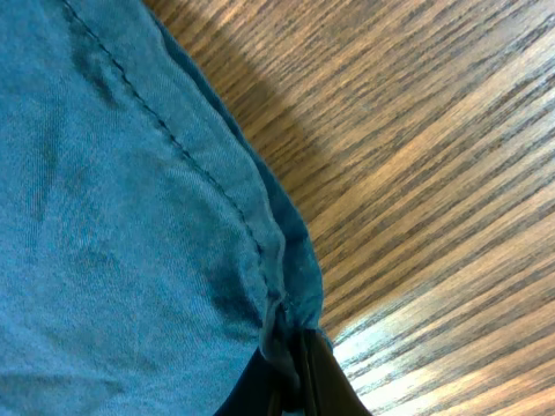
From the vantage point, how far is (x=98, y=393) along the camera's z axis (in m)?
0.12

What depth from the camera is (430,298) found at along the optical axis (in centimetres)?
8.6

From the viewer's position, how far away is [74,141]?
0.09 m

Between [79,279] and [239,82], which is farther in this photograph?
[79,279]

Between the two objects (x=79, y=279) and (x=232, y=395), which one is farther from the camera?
(x=79, y=279)

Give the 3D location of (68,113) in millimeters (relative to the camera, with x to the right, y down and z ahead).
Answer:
(-45, -20, 83)

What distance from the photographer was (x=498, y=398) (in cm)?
9.5

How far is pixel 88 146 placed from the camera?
0.09 meters

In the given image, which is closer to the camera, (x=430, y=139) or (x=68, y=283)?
(x=430, y=139)

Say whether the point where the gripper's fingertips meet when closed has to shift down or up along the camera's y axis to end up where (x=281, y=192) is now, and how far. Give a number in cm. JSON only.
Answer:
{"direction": "up", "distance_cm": 3.8}

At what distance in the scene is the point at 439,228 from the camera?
3.11 inches

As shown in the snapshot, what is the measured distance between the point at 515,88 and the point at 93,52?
0.08 metres

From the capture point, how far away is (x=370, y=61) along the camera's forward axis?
0.07m

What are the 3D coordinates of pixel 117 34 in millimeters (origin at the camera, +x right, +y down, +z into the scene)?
(-31, -34, 75)

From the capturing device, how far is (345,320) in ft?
0.30

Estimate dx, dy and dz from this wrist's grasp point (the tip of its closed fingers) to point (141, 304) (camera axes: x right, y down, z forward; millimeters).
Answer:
(-41, -9, 6)

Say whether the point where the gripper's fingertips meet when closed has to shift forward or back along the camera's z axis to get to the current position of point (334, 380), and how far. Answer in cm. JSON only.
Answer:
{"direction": "back", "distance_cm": 3.1}

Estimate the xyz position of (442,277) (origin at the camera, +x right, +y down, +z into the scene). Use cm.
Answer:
(3.8, 1.6, 8.4)

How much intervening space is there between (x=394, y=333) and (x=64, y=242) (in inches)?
3.37

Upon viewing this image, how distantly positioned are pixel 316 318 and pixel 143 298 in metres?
0.04

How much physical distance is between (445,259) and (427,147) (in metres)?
0.03

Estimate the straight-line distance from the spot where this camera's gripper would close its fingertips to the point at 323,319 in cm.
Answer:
0.9

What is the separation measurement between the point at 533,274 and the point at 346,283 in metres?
0.04

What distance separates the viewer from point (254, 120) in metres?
0.08

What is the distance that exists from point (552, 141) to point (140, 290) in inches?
3.89
